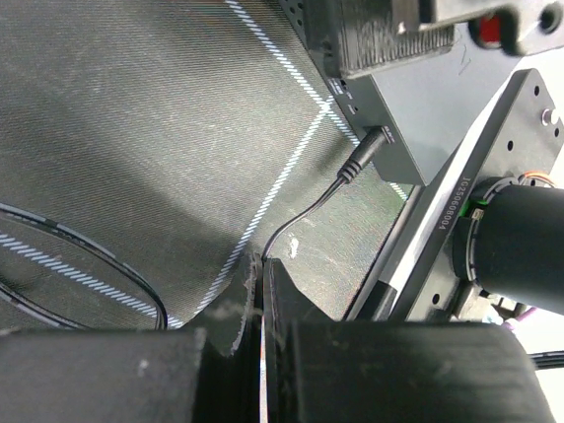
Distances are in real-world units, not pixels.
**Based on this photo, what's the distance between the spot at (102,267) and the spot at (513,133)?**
Roughly 228 mm in a straight line.

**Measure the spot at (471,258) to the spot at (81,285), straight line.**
Estimated: 185 mm.

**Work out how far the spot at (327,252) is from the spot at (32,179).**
That's roughly 118 mm.

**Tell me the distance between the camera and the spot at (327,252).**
About 176 mm.

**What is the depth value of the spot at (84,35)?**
The spot at (84,35) sits about 111 mm away.

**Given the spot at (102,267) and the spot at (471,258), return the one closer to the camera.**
Looks like the spot at (102,267).

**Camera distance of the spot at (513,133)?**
Looks like 227 mm.

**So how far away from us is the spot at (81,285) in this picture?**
About 119 mm from the camera.

